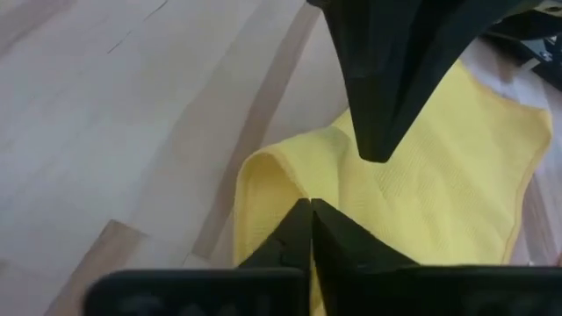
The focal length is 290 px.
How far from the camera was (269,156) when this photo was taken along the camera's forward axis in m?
0.127

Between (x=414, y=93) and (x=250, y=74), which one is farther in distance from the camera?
(x=250, y=74)

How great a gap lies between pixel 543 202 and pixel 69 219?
35.4 cm

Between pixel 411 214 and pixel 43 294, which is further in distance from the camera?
pixel 411 214

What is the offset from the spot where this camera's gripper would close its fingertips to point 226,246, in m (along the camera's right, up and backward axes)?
(-0.035, -0.021, -0.021)

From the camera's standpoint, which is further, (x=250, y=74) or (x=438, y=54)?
(x=250, y=74)

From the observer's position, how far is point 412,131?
212 millimetres

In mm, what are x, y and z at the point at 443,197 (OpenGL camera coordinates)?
(112, -27, -195)

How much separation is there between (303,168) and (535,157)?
0.817ft

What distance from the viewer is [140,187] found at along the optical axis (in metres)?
0.125

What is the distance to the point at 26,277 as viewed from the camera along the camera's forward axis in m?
0.098

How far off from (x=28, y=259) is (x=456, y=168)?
0.814 ft

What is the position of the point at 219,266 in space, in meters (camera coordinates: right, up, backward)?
(-0.027, -0.047, -0.125)

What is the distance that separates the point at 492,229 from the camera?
20.1 centimetres

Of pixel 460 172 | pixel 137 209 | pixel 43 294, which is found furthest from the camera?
pixel 460 172

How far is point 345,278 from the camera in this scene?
0.214 ft

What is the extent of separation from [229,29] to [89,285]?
6.27 inches

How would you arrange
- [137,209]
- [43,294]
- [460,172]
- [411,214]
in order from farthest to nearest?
1. [460,172]
2. [411,214]
3. [137,209]
4. [43,294]

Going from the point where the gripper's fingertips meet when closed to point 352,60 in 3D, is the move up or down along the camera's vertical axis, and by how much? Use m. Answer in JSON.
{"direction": "up", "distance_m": 0.060}

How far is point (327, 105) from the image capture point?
19.4 cm

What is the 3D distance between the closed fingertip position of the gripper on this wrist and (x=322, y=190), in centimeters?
1.9

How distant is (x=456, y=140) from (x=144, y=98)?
0.224m

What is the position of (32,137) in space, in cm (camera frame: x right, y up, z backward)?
(-10.2, 0.9, -11.6)

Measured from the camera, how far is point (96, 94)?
0.134m

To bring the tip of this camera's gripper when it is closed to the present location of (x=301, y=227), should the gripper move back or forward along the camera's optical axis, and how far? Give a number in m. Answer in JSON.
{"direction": "back", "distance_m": 0.031}

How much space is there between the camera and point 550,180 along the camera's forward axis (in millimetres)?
279

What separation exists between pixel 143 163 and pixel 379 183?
131mm
